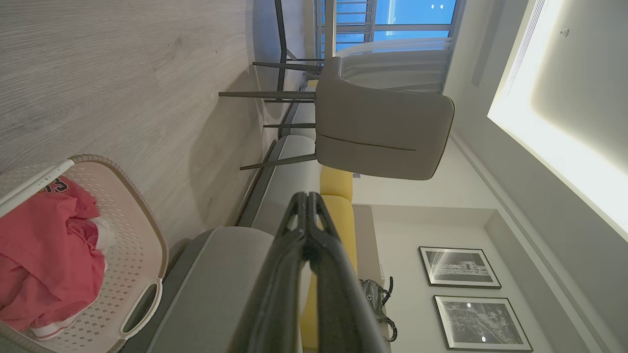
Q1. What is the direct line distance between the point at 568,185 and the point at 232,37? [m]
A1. 2.76 meters.

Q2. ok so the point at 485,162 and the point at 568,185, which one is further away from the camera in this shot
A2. The point at 485,162.

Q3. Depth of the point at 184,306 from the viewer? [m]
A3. 0.55 meters.

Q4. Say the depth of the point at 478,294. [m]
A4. 2.21 meters.

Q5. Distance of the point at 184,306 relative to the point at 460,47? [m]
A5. 3.98 meters.

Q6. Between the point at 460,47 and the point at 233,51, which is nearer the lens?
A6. The point at 233,51.

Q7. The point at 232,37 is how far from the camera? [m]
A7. 1.09 meters.

